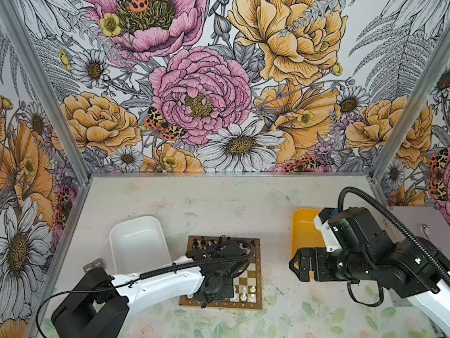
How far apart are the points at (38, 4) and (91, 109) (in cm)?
31.9
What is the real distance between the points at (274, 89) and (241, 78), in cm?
12.0
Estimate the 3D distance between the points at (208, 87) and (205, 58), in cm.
9.4
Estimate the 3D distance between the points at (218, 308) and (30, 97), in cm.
85.0
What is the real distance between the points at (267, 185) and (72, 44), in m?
0.803
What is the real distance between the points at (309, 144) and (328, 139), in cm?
7.2
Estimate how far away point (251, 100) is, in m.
1.043
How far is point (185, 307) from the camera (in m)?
0.889
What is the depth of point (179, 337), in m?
0.836
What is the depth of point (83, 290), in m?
0.476
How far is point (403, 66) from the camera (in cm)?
95.4
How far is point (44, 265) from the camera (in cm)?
100.4
